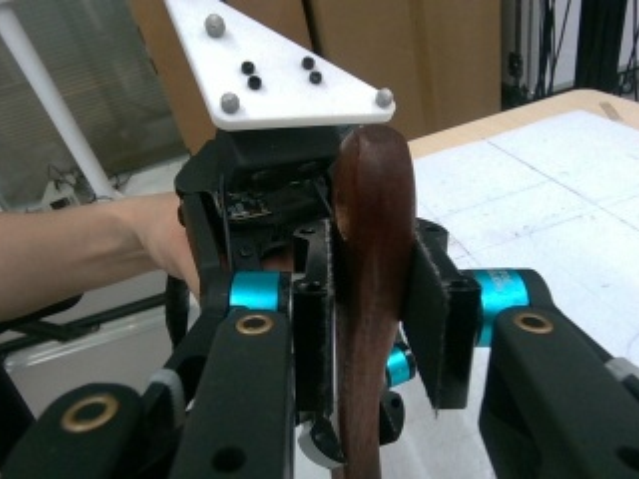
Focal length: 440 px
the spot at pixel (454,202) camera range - 43.6 centimeters
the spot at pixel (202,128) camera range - 180.6 centimeters
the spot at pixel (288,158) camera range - 17.4 centimeters
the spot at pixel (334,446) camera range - 14.3 centimeters
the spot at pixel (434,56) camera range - 177.7 centimeters
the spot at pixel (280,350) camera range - 6.2 centimeters
